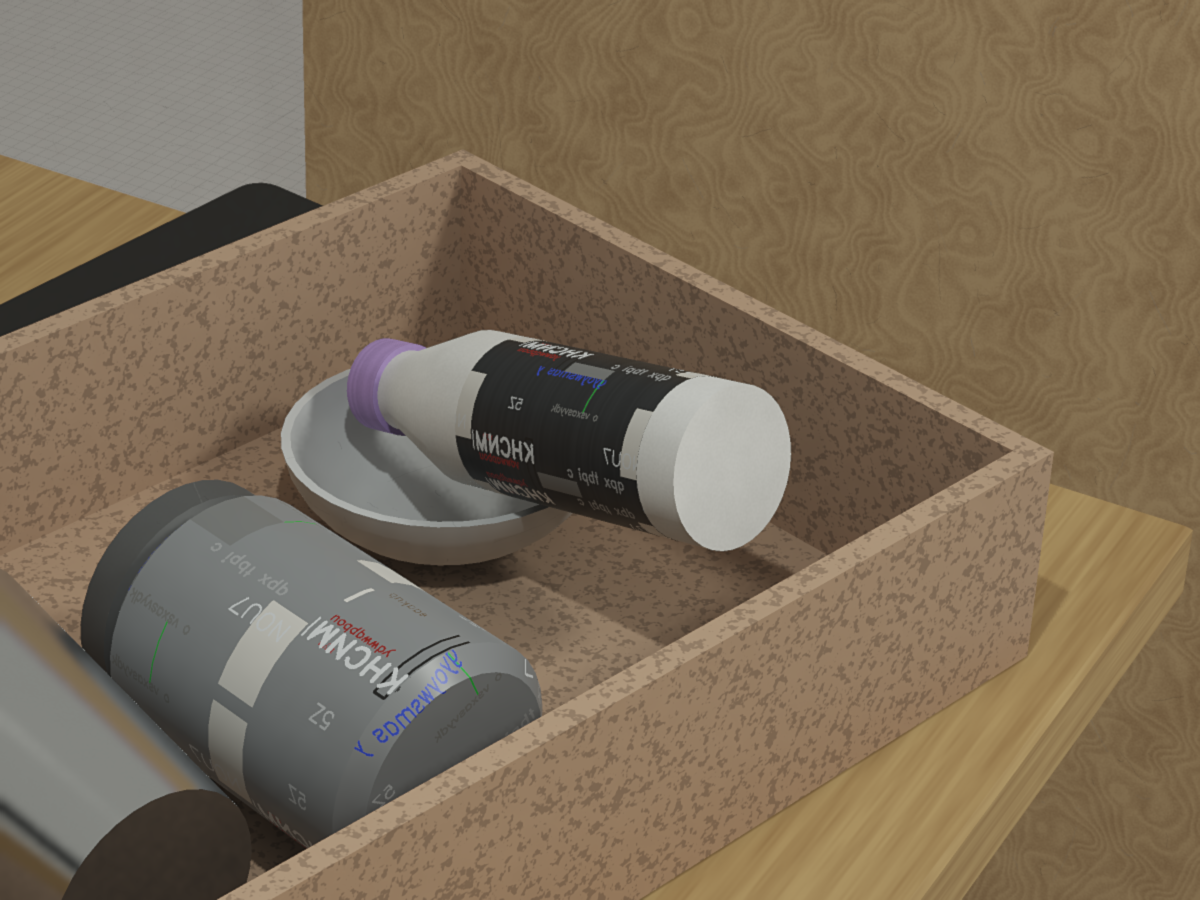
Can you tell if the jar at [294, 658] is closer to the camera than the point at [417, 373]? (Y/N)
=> Y
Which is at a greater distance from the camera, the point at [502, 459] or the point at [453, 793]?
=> The point at [502, 459]
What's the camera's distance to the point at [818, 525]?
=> 101.9 cm
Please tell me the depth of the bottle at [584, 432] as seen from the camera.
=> 93.0 cm
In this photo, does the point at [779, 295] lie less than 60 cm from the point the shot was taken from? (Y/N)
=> N
